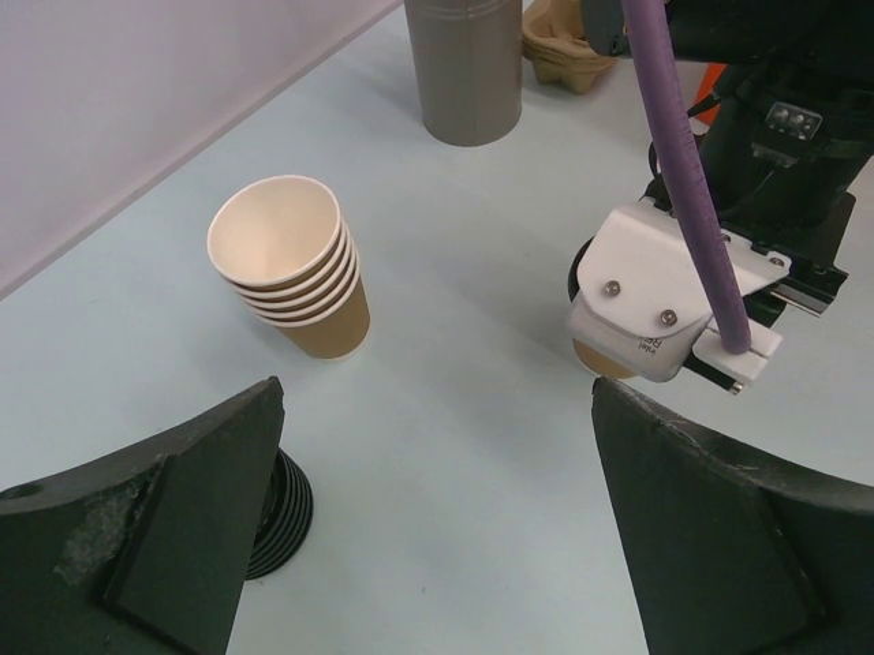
1. In terms of the image's left and right, which way does the grey holder at (466, 40) go to reach the kraft-paper cup at (271, 238)?
Left.
2. Does a forward translation of 69 centimetres leave the gripper's fingertips short of the point level with the grey holder at (466, 40)?
No.
3. The kraft-paper cup at (271, 238) remains still. In the picture, must the grey holder at (466, 40) travel down or up to get to it?
Down.
